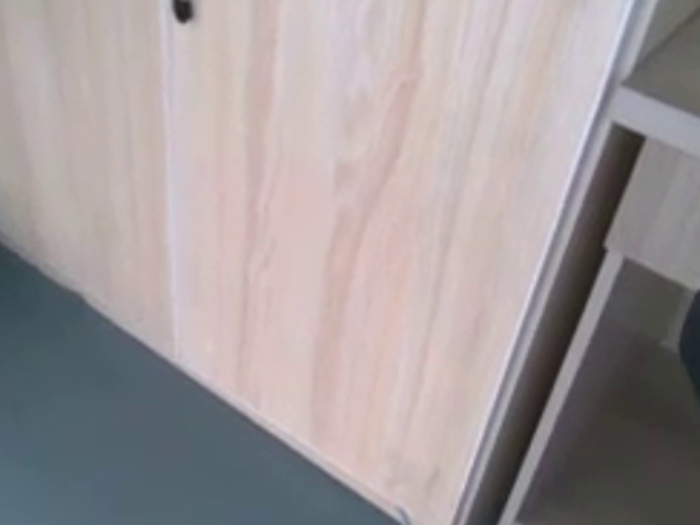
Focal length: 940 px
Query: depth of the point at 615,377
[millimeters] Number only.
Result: 1049
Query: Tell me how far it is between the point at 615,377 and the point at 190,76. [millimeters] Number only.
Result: 546
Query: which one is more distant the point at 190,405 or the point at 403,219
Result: point at 190,405
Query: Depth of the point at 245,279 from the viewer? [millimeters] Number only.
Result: 970
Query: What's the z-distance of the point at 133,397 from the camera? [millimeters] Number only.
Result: 1151
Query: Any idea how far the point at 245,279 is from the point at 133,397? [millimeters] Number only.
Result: 285
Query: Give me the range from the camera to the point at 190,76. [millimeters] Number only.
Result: 874
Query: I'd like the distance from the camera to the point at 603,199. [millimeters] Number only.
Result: 740
